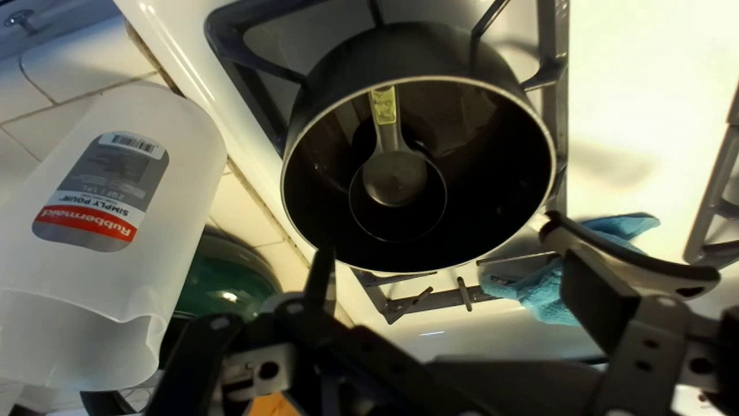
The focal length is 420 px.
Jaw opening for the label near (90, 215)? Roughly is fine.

Something like 5 cm.

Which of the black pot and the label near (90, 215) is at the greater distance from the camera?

That would be the black pot.

